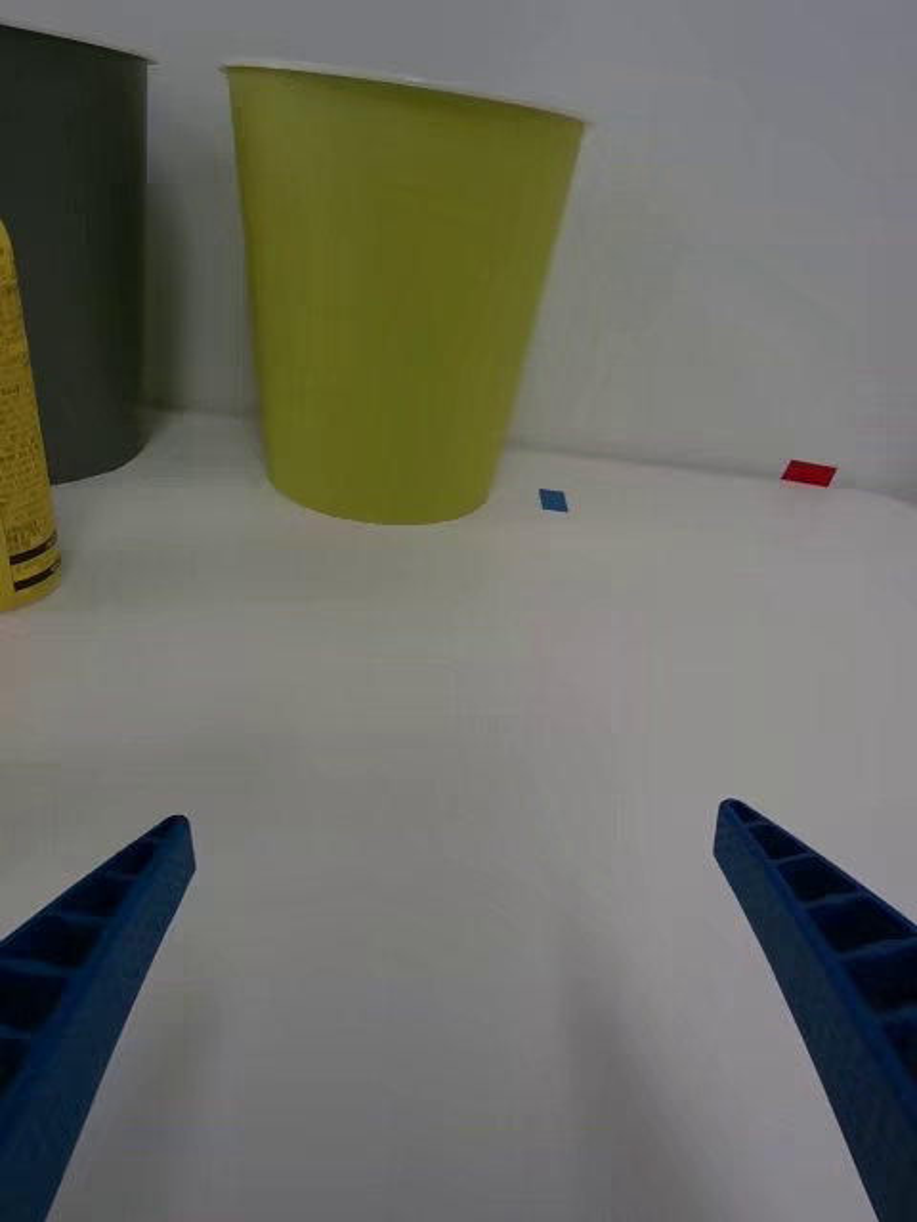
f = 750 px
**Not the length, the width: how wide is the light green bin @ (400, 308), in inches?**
That'd be about 6.7 inches.

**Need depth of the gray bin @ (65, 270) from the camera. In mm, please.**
It's 399 millimetres away.

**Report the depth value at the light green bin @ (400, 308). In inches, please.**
The camera is 15.6 inches from the light green bin @ (400, 308).

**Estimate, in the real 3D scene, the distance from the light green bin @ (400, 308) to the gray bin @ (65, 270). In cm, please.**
Somewhere around 18.1 centimetres.

